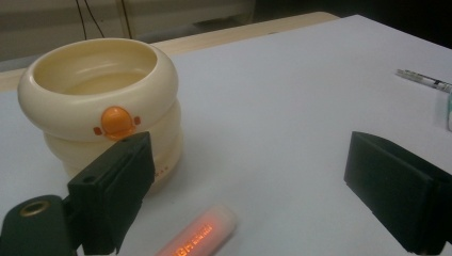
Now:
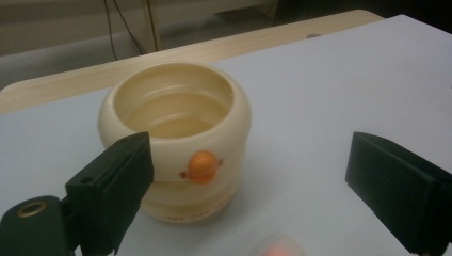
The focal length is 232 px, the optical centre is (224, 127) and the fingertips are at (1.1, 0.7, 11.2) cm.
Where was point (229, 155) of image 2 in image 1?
[148, 114]
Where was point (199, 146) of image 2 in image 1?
[112, 102]
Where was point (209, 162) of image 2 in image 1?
[122, 117]
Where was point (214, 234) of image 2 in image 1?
[153, 205]
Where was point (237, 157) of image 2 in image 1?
[161, 120]
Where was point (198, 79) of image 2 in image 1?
[132, 55]
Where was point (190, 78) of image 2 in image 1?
[124, 55]
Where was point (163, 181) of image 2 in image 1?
[81, 140]
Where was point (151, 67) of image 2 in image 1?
[81, 43]
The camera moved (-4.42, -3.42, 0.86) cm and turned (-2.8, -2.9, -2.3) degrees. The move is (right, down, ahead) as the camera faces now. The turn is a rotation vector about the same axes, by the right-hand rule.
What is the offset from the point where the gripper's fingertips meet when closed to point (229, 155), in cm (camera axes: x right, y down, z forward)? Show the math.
Match in image 1: (148, 114)
Lens distortion: small
Corrected for the turn = (148, 114) rotated by (2.8, 2.9, 2.3) degrees = (161, 100)
Shift in x = 161 - 229 = -68 px
Pixels from centre = 161 - 224 = -63 px
Depth = (focal length * move right - pixels from centre * move ahead) / shift = (232 * (-4.42) - (-63) * 0.86) / (-68) = (-1025.44 - (-54.18)) / (-68) = -971.26 / (-68) = 14.3 cm
Right of the camera = (x - centre x) * depth / focal length = (229 - 224) * 14.3 / 232 = 0.3 cm
Down from the camera = (y - centre y) * depth / focal length = (155 - 127) * 14.3 / 232 = 1.7 cm
From the fingertips = (right, down, depth) - fingertips = (0.3, 1.7, 14.3) - (1.1, 0.7, 11.2) = (-0.8, 1.0, 3.1) cm
Between the fingers? no
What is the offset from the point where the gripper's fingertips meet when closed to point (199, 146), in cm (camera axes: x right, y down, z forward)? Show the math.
Match in image 1: (112, 102)
Lens distortion: small
Corrected for the turn = (112, 102) rotated by (2.8, 2.9, 2.3) degrees = (127, 87)
Shift in x = 127 - 199 = -72 px
Pixels from centre = 127 - 224 = -97 px
Depth = (focal length * move right - pixels from centre * move ahead) / shift = (232 * (-4.42) - (-97) * 0.86) / (-72) = (-1025.44 - (-83.42)) / (-72) = -942.02 / (-72) = 13.1 cm
Right of the camera = (x - centre x) * depth / focal length = (199 - 224) * 13.1 / 232 = -1.4 cm
Down from the camera = (y - centre y) * depth / focal length = (146 - 127) * 13.1 / 232 = 1.1 cm
From the fingertips = (right, down, depth) - fingertips = (-1.4, 1.1, 13.1) - (1.1, 0.7, 11.2) = (-2.5, 0.4, 1.9) cm
Between the fingers? no
